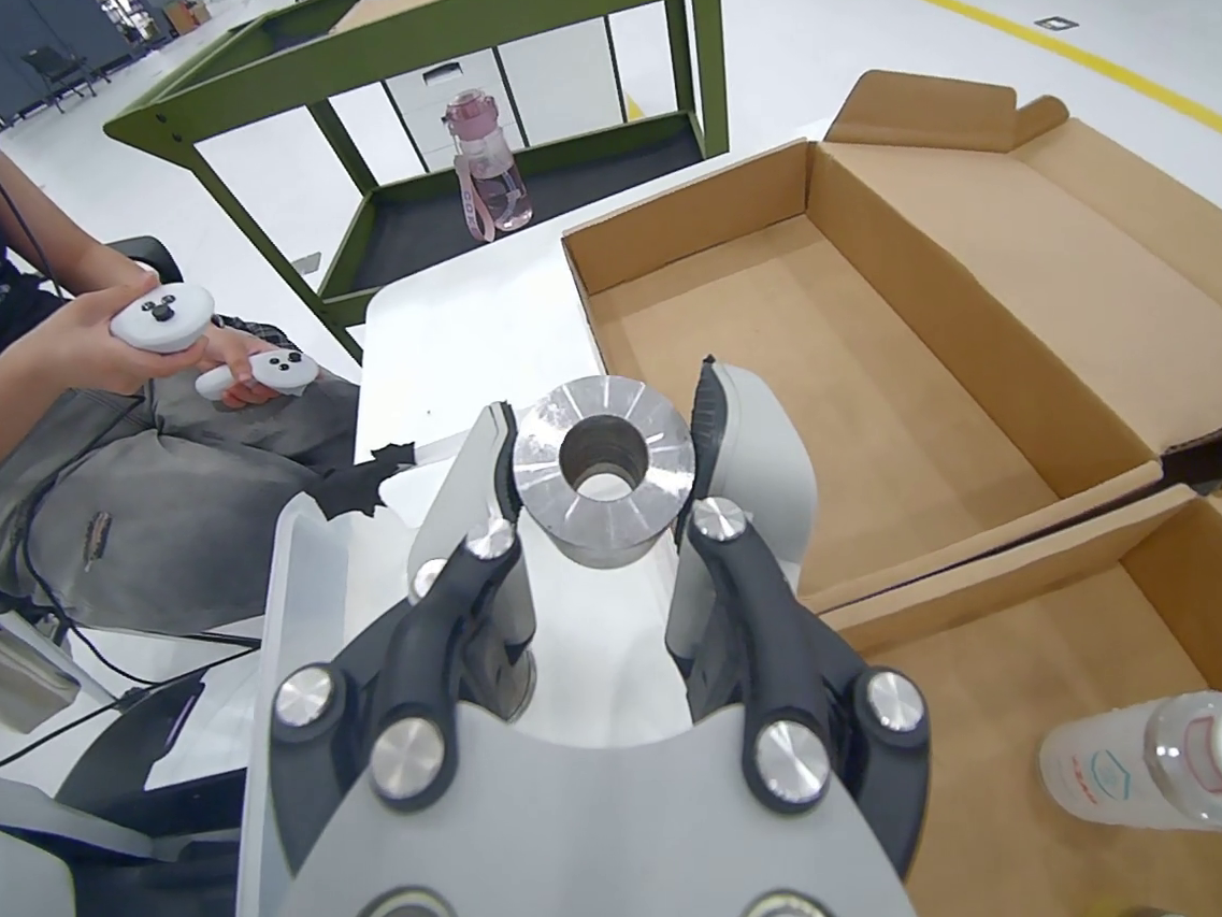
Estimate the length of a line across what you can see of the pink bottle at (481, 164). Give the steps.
Actual size ≈ 9.6 cm
Edges: (456, 173), (513, 154)
Size in the image = sqrt((513 - 456)^2 + (173 - 154)^2) = 60 px
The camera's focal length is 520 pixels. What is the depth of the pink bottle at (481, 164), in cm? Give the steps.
Distance from the camera = focal length * actual size / size in the image = 520 * 9.6 / 60 = 83.2 cm
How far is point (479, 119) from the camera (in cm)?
74.9
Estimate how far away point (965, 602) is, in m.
0.217
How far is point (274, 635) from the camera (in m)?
0.234
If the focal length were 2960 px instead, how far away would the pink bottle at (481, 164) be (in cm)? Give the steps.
Distance from the camera = focal length * actual size / size in the image = 2960 * 9.6 / 60 = 473.6 cm
